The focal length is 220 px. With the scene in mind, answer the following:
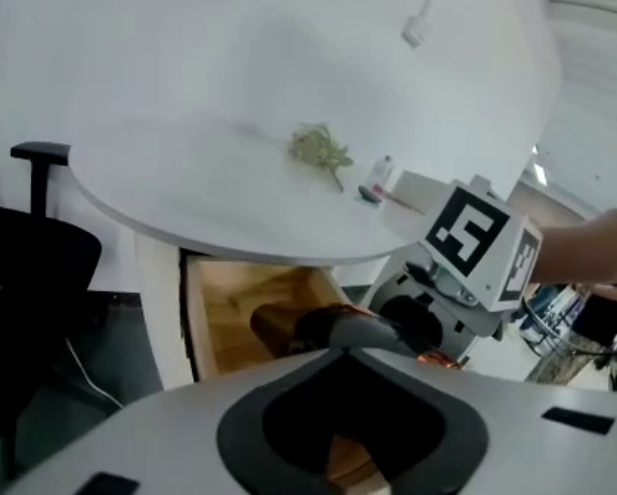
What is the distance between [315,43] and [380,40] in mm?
236

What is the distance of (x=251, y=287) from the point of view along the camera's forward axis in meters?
0.39

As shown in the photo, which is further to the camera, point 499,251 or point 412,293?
point 412,293

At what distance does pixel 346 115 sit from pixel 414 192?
0.37 metres

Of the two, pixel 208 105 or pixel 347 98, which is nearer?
pixel 208 105

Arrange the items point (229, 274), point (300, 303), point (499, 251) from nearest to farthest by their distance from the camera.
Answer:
point (499, 251) → point (229, 274) → point (300, 303)

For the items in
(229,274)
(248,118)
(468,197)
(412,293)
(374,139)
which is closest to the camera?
(468,197)

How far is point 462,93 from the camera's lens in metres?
0.77

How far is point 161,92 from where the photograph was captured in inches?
17.63

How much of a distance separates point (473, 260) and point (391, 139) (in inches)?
32.18

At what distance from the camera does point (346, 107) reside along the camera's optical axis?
648 mm

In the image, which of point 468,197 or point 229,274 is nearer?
point 468,197

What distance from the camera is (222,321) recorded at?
0.37 m

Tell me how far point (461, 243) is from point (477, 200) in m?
0.03

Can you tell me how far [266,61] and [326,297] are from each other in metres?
0.61

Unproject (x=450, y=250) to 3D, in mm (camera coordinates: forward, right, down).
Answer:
(144, 105, 2)

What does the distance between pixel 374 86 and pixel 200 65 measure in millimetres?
536

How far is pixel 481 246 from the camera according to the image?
0.399ft

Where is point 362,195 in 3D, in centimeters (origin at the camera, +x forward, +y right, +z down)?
(39.4, 9.8, -9.6)

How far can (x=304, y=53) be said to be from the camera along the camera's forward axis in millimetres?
513

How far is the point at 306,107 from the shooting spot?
60.8 centimetres

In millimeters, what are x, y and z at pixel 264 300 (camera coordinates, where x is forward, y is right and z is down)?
(414, -83, 99)

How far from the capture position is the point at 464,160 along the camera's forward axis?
1041 mm
